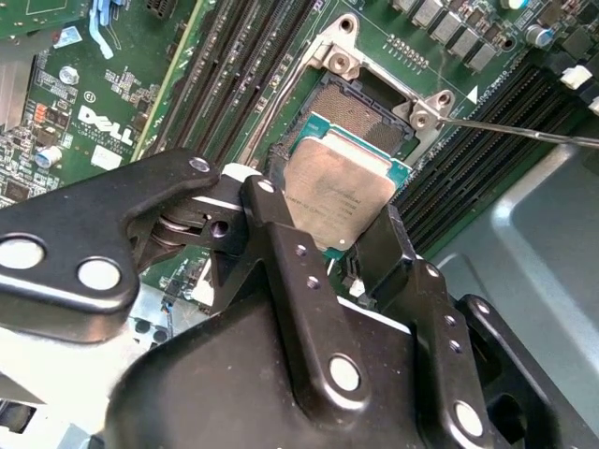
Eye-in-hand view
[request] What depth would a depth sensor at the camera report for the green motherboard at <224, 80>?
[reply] 6.4 in
